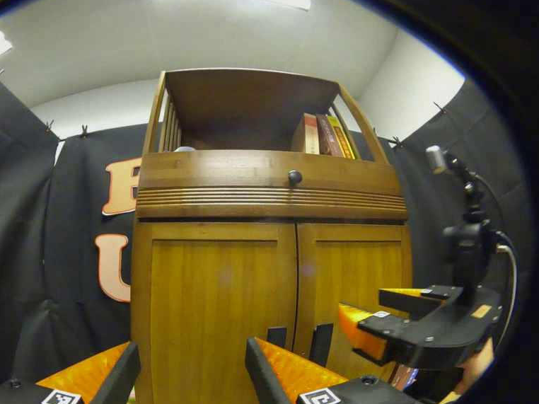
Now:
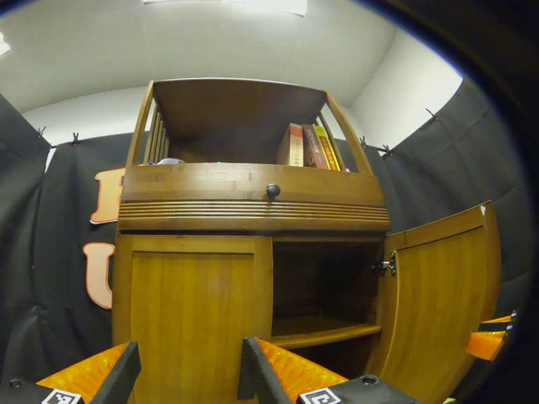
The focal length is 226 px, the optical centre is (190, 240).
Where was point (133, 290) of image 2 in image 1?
[153, 279]
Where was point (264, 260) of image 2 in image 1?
[287, 247]
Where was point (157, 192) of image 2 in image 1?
[176, 178]
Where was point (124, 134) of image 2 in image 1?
[135, 125]
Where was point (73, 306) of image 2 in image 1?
[85, 300]
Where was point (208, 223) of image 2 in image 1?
[230, 210]
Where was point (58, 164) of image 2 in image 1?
[67, 157]
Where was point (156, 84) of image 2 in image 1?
[168, 74]
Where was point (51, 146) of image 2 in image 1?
[60, 140]
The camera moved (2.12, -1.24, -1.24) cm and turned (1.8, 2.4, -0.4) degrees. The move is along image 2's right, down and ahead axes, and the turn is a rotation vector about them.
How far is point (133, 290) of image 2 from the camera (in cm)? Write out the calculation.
In image 1: (153, 279)
Lens distortion: too large to triangulate
Depth ≈ 38.4 cm
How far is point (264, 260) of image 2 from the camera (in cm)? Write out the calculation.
In image 1: (287, 247)
Lens distortion: too large to triangulate
Depth ≈ 37.5 cm
